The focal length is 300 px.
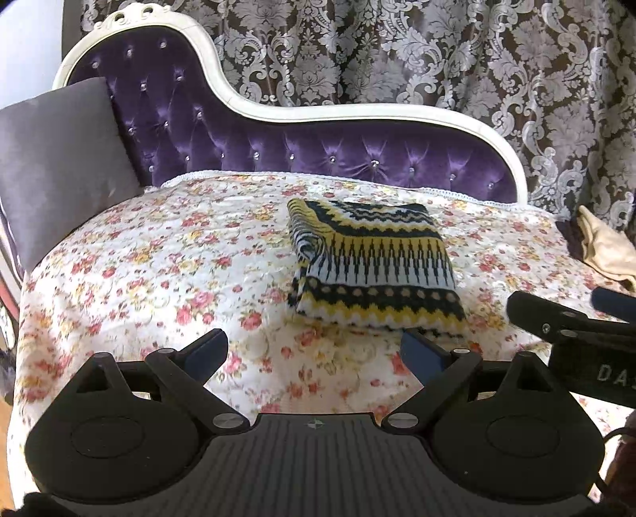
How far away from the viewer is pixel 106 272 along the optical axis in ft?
1.208

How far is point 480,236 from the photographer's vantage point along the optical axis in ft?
1.528

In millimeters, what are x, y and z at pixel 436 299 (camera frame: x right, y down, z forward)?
(126, 34, 288)

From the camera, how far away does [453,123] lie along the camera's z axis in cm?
55.8

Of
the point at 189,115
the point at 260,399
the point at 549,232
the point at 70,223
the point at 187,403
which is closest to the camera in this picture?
the point at 187,403

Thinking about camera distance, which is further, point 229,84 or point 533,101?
point 229,84

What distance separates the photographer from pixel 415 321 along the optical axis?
0.266 metres

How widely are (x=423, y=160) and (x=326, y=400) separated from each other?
0.537m

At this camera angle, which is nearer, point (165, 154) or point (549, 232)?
point (549, 232)

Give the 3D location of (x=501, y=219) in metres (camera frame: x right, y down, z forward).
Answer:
(0.403, -0.100, 0.543)

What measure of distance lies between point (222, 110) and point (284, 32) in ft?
0.837

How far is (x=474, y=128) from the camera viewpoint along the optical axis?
55.0 cm

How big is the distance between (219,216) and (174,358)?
0.437m

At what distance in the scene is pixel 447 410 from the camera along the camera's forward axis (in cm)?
6.6

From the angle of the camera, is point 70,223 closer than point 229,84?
Yes

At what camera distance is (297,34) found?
1.792ft

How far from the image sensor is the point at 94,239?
431 mm

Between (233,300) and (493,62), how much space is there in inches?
27.20

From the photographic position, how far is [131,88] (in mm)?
549

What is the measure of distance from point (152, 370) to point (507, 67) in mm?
764

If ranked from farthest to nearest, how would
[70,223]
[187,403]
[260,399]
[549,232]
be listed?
[549,232] → [70,223] → [260,399] → [187,403]

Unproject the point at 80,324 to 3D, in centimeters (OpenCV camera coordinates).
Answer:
(-30.3, 7.6, 29.1)

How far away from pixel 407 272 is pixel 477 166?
42.6 centimetres
